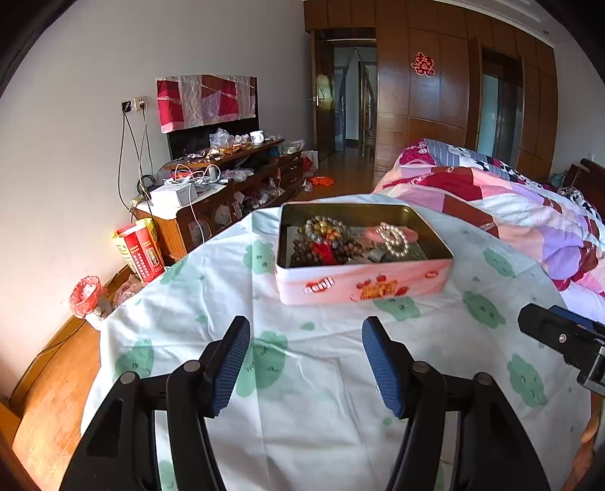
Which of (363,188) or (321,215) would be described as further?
(363,188)

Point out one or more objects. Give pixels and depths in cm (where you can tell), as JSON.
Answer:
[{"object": "patchwork quilt", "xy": [511, 204]}, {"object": "red box", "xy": [140, 249], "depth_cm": 103.6}, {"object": "small bin", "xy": [87, 298]}, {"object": "pearl bracelet", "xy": [393, 238]}, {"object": "red tassel", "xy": [325, 252], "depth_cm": 26.1}, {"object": "cluttered wooden TV cabinet", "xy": [227, 181], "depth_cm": 123.7}]

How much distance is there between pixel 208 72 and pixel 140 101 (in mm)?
631

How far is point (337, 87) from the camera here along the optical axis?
3254 millimetres

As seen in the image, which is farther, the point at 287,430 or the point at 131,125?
the point at 131,125

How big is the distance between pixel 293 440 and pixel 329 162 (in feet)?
11.786

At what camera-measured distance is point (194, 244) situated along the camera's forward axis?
1156 mm

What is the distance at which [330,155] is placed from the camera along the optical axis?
11.802ft

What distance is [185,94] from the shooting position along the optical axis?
1002 millimetres

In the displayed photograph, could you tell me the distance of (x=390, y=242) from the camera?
0.268 meters

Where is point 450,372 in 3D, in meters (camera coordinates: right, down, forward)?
(0.134, 0.102, 0.163)

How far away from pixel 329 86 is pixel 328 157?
4.074 ft

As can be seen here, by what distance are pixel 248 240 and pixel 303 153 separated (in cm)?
266.5

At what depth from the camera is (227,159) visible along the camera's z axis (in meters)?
1.209

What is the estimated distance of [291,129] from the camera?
2450mm

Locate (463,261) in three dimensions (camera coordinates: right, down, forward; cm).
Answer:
(23.5, 0.2, 28.7)

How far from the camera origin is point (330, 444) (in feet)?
0.414

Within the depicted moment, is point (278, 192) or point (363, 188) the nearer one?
point (278, 192)
